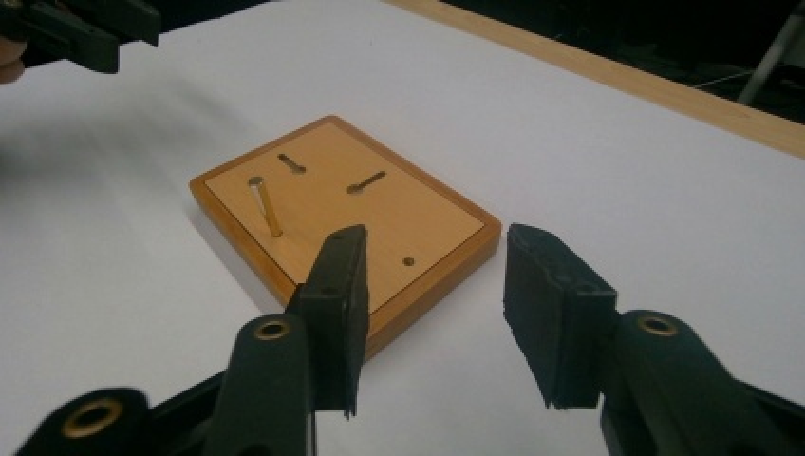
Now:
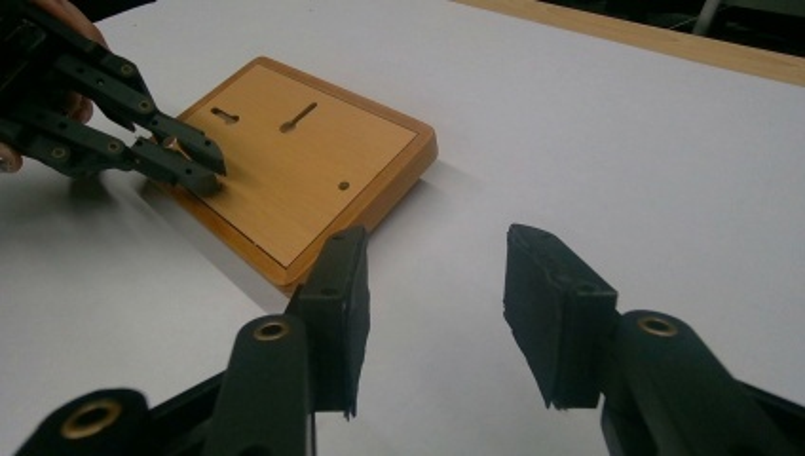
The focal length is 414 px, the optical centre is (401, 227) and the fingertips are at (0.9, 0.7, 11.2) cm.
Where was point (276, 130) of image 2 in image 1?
[342, 189]
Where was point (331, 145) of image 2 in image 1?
[398, 213]
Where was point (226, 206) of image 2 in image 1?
[280, 251]
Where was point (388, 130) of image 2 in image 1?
[456, 214]
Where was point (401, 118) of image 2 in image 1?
[470, 206]
